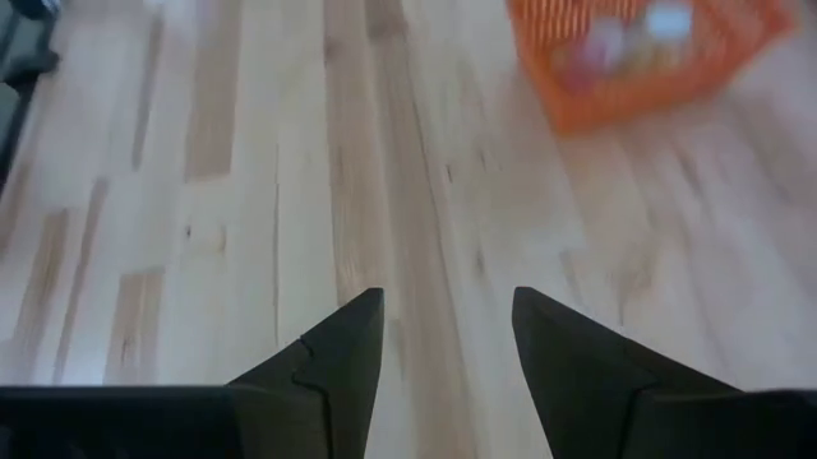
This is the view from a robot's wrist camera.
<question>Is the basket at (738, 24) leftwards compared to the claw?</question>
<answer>no</answer>
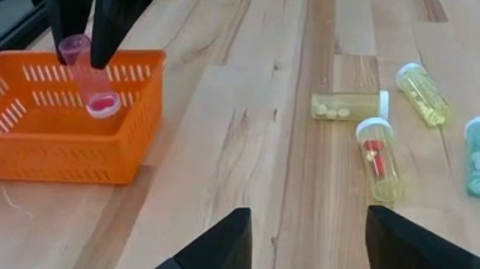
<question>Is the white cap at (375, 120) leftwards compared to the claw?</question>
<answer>no</answer>
